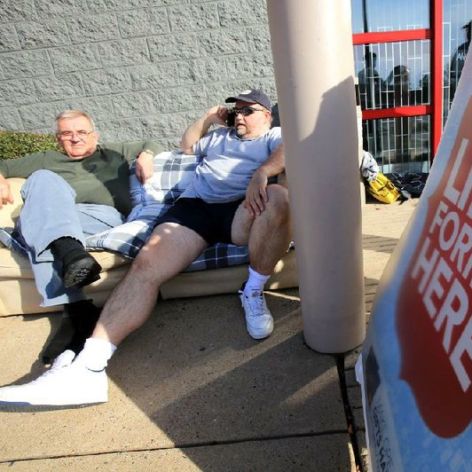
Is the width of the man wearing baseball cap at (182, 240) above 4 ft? no
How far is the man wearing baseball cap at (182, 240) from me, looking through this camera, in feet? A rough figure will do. 7 ft
